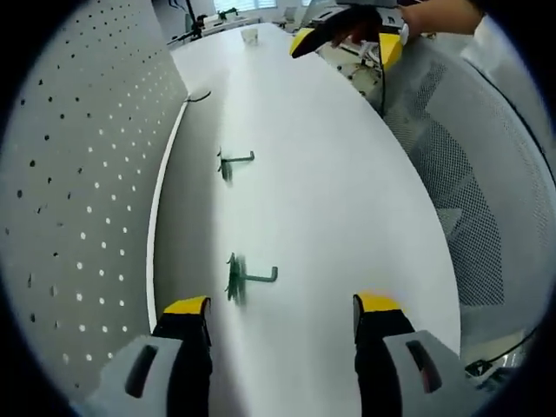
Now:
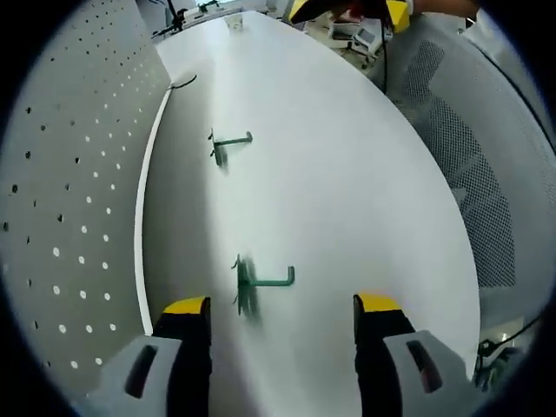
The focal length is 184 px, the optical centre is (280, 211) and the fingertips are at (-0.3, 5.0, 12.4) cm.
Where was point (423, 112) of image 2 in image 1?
[420, 131]
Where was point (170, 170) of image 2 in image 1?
[182, 182]
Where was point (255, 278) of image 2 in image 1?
[245, 274]
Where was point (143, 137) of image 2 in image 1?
[160, 148]
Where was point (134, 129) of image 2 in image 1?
[152, 140]
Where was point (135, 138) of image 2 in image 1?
[153, 148]
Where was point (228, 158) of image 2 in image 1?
[233, 173]
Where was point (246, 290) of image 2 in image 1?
[235, 281]
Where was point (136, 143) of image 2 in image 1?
[153, 155]
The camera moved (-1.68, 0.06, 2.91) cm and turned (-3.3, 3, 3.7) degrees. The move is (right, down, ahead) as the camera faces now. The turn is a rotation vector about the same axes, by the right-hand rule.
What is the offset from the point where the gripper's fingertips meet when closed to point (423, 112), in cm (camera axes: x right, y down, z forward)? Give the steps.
Match in image 1: (420, 131)
Lens distortion: too large to triangulate
Estimated depth: about 16.0 cm
Right of the camera: about 18.9 cm
Down from the camera: about -13.1 cm
From the fingertips = (right, down, depth) - fingertips = (18.9, -13.1, 16.0) - (-0.3, 5.0, 12.4) = (19.2, -18.1, 3.6) cm
If I closed now, would that point be between the fingertips? no
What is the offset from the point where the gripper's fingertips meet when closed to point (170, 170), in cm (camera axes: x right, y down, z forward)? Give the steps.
Match in image 1: (182, 182)
Lens distortion: too large to triangulate
Estimated depth: about 18.0 cm
Right of the camera: about -12.5 cm
Down from the camera: about -4.7 cm
From the fingertips = (right, down, depth) - fingertips = (-12.5, -4.7, 18.0) - (-0.3, 5.0, 12.4) = (-12.2, -9.7, 5.6) cm
If I closed now, would that point be between the fingertips? no
